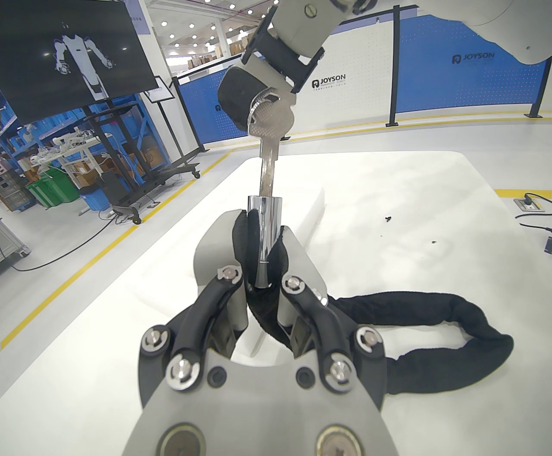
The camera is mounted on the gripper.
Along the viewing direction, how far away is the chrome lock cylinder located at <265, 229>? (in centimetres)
Roughly 12.1 cm
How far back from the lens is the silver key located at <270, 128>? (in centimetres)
Roughly 11.7 cm
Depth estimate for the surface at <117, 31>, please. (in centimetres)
Roughly 178.9 cm
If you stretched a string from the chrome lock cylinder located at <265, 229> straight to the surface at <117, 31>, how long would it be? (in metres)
Roughly 2.914 m
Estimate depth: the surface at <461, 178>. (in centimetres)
Roughly 38.7 cm
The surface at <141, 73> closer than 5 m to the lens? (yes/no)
Yes
